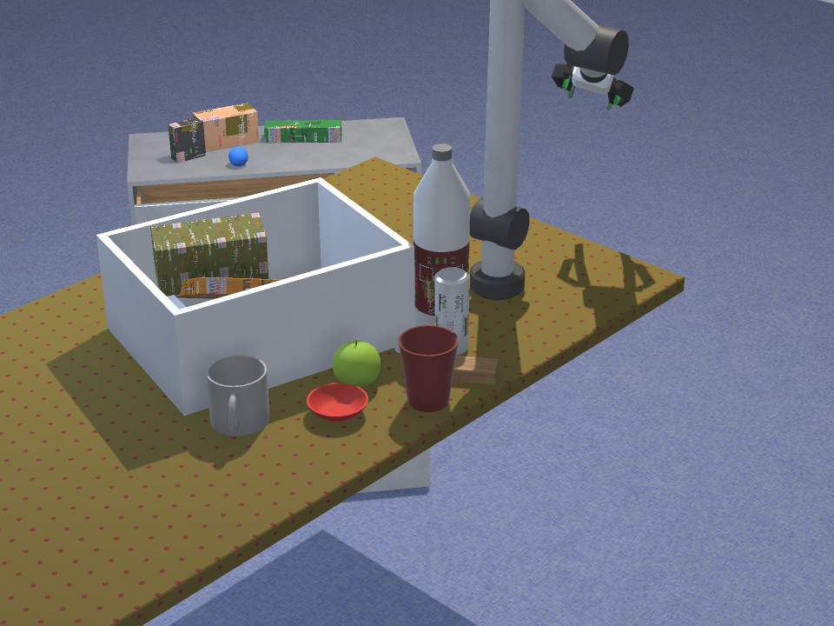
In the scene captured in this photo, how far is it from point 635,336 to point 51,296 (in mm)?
1951

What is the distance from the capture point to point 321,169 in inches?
126.99

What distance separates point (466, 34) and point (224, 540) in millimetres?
4494

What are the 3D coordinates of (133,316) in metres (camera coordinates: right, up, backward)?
(-0.434, -0.006, -2.265)

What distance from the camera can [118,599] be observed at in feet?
6.00

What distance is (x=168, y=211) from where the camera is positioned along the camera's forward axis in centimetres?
311.2

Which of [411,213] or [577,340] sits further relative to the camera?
[411,213]

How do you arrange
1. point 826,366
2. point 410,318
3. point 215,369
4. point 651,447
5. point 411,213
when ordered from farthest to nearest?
point 826,366, point 651,447, point 411,213, point 410,318, point 215,369

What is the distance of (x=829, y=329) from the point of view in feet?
13.28

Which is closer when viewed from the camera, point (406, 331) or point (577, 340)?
point (406, 331)

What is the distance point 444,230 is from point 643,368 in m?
1.72

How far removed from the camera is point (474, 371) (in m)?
2.24

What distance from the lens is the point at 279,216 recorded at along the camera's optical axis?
247.1cm

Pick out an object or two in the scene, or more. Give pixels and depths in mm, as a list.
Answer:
- cup (428, 366): 2133 mm
- bottle (439, 229): 2274 mm

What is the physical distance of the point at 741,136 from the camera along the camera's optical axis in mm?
5208

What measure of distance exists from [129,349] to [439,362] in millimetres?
525

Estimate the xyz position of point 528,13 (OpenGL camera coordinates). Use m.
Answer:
(0.481, 1.291, -6.386)

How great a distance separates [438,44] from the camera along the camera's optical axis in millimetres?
6046
